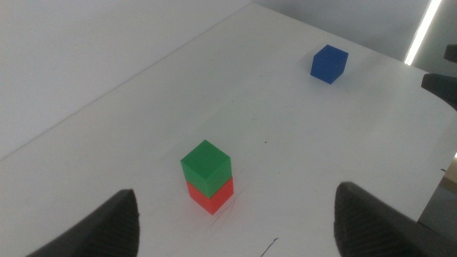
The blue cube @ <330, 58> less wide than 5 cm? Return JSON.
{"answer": false}
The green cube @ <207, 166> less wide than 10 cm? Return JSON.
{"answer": true}
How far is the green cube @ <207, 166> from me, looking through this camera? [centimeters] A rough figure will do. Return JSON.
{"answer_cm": 44}
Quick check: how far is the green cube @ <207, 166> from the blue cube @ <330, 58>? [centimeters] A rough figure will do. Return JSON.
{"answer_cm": 38}
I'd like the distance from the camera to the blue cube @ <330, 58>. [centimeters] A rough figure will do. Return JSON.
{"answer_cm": 66}
